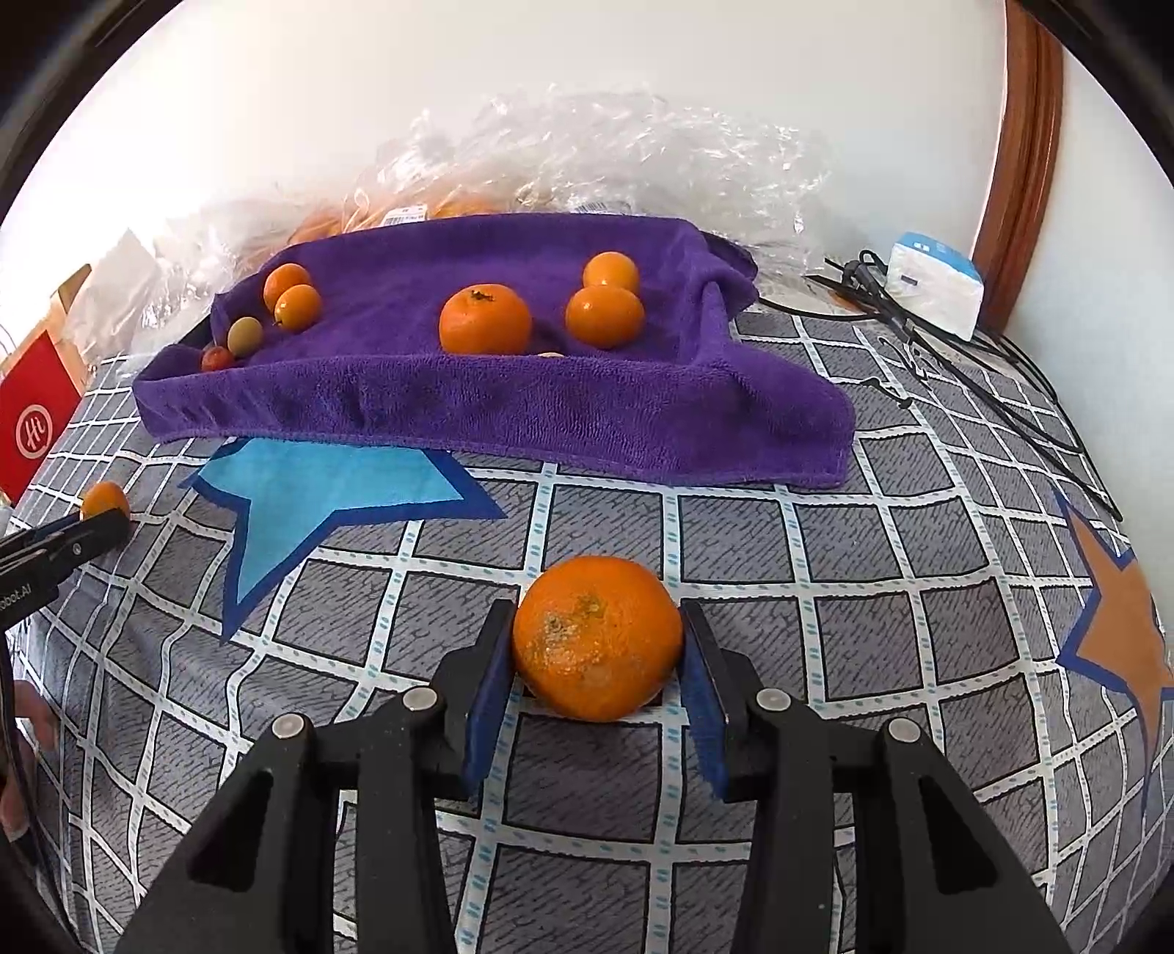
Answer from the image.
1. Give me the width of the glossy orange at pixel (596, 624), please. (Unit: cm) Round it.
around 4 centimeters
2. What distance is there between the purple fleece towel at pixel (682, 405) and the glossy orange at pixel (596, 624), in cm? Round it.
around 8 centimeters
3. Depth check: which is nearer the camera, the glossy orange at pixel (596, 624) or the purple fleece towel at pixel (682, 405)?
the glossy orange
